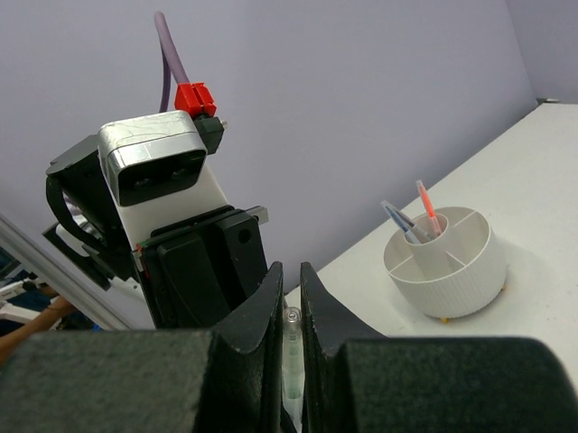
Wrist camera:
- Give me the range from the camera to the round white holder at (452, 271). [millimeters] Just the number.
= 461
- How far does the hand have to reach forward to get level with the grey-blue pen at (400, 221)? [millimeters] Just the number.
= 232
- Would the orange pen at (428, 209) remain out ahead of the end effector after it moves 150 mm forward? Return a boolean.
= true
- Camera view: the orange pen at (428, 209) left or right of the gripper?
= right
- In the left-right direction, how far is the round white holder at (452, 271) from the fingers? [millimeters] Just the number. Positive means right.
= +204
